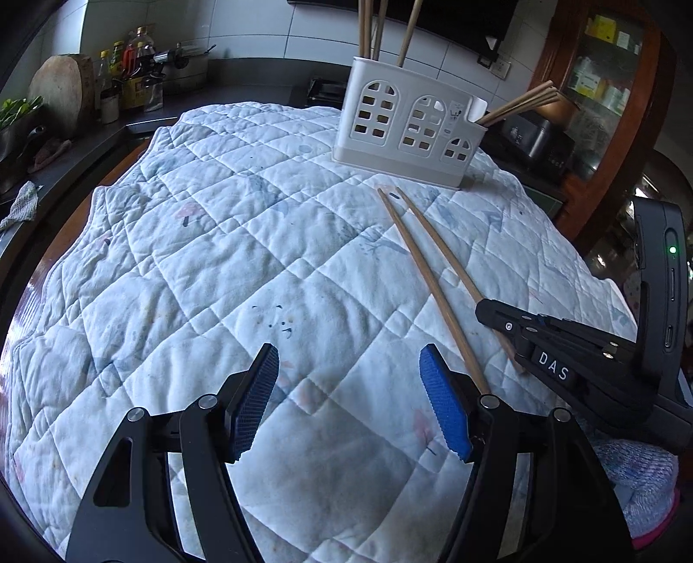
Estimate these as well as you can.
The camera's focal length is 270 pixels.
Is the point at <255, 467> farther from the camera than the quilted cloth at <217, 243>, or is it the other way around? Reply in plain English.
=> The quilted cloth at <217, 243> is further.
Please report the distance between the lens and the point at <129, 251>. Reply in plain English.
=> Roughly 16.2 cm from the viewpoint.
Less than 7 cm from the camera: is that where the point at <193, 378> is? Write 1 for yes and 0 for no.
=> 0
What is the true 3D distance from the point at <129, 251> to the point at <503, 82>? Reply in plain English.
=> My estimate is 150.1 cm.
is the point at <503, 82> nearer to camera compared to the point at <533, 243>
Write 1 for yes and 0 for no.
=> 0
Could you estimate how far the point at <451, 143> is from the camera? Reply in plain English.
=> I'd estimate 29.8 cm.
How far is the quilted cloth at <217, 243> away from the point at <255, 467>? Reply in plain English.
=> Looks like 15.8 cm.
